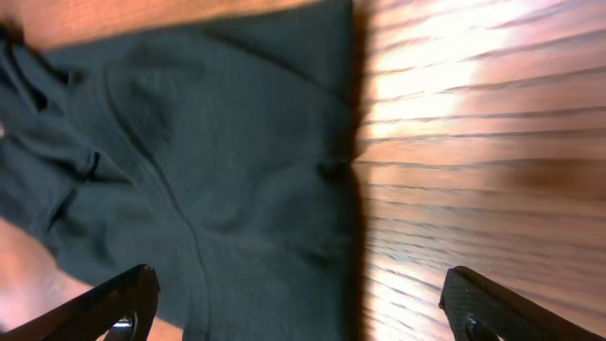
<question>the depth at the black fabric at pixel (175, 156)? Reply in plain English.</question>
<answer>The z-distance from the camera to the black fabric at pixel (175, 156) is 8 inches.</answer>
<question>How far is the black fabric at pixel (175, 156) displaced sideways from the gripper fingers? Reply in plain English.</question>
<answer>In the left-right direction, the black fabric at pixel (175, 156) is displaced from the claw by 3 inches to the left.</answer>
